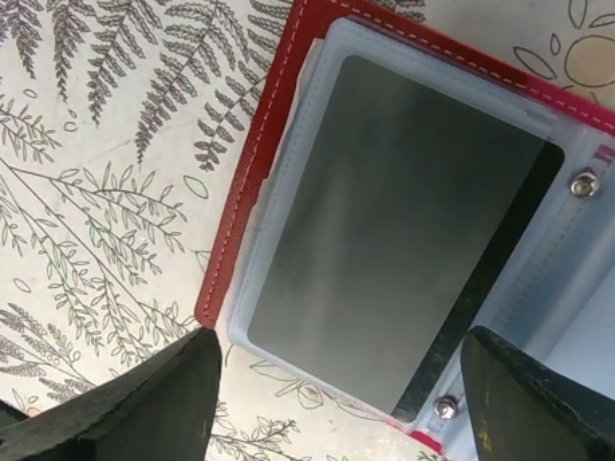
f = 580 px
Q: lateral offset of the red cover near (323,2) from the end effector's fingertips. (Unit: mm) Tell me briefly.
My estimate is 4 millimeters to the left.
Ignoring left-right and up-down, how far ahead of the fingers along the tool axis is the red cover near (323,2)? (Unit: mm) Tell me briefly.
Approx. 56 millimeters.
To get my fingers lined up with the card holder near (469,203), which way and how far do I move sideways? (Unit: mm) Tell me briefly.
For the card holder near (469,203): 30 millimeters to the right.
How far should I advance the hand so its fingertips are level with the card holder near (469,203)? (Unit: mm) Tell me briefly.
17 millimeters in the pointing direction.
